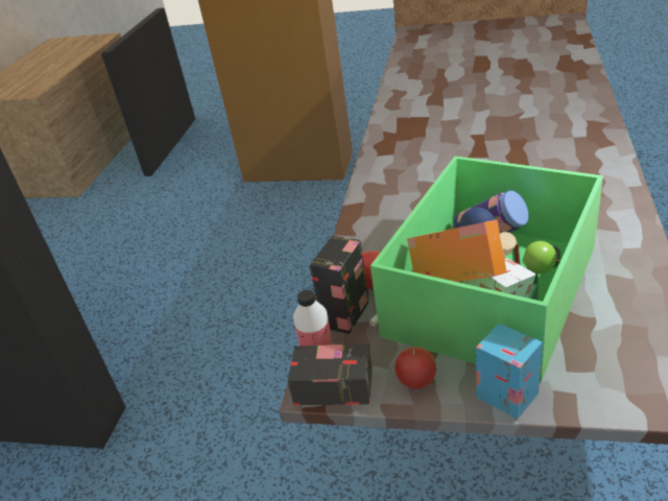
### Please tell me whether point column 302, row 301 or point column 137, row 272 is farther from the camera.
Point column 137, row 272.

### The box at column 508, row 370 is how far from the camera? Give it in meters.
Roughly 0.99 meters.

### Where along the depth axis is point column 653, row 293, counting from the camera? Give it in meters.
Roughly 1.23 meters.

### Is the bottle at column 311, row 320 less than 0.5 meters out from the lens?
No.

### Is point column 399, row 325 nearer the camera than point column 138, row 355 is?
Yes.

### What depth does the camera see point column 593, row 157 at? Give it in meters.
Roughly 1.65 meters.

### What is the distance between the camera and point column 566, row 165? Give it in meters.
Roughly 1.63 meters.

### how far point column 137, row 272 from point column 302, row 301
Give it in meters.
Roughly 1.85 meters.

